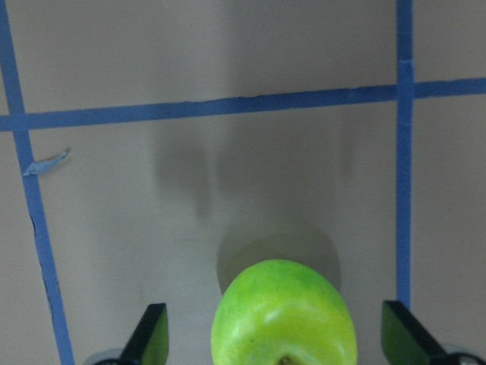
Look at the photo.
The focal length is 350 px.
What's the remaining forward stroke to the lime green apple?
2.3 cm
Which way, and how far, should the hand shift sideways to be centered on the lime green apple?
Right: 0.6 cm
